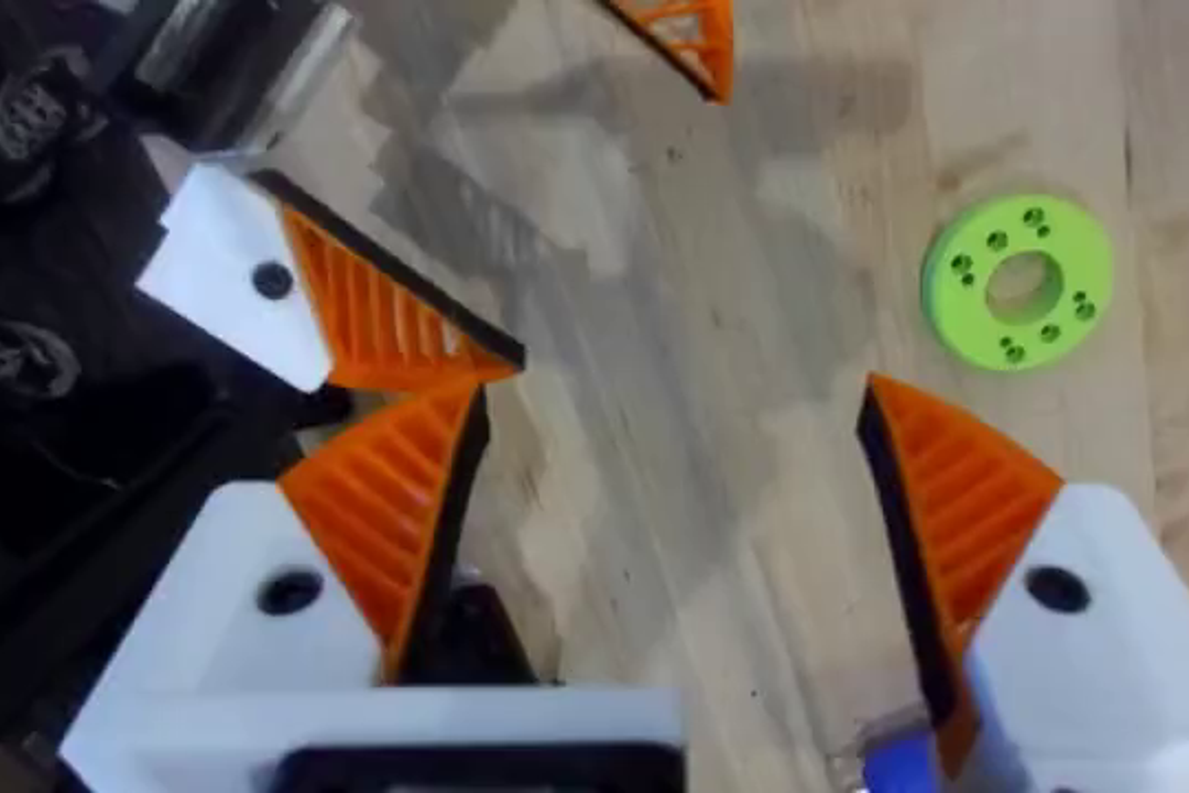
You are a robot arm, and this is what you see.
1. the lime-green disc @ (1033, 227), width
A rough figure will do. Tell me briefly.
Approximately 89 mm.
